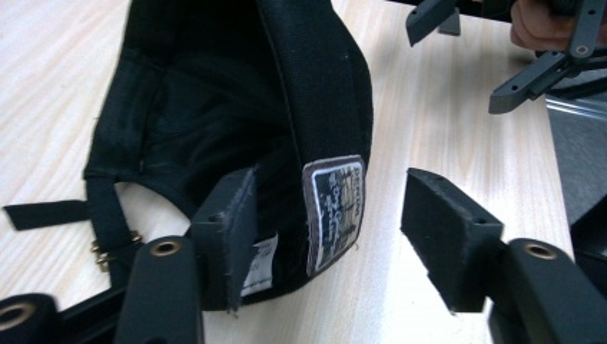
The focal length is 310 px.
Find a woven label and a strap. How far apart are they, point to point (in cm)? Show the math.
Woven label: at (332, 211), depth ≈ 9.0 cm
Strap: at (45, 214), depth ≈ 19.6 cm
Offset in the image plane ≈ 17.3 cm
Depth offset = 19.6 - 9.0 = 10.6 cm
Total distance = sqrt(offset in the image plane^2 + depth offset^2) = sqrt(17.3^2 + 10.6^2) = 20.3 cm
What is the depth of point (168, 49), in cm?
23.0
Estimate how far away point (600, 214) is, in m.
0.39
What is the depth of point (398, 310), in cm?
17.3
